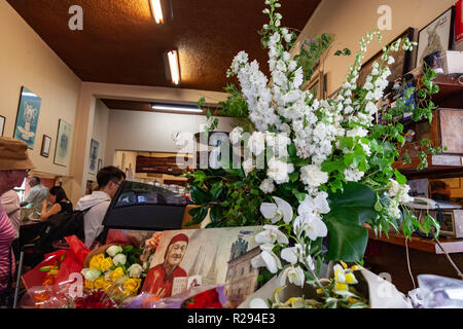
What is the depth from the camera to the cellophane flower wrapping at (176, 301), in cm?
42.3
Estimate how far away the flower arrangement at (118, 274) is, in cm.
64.6
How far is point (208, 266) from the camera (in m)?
0.507
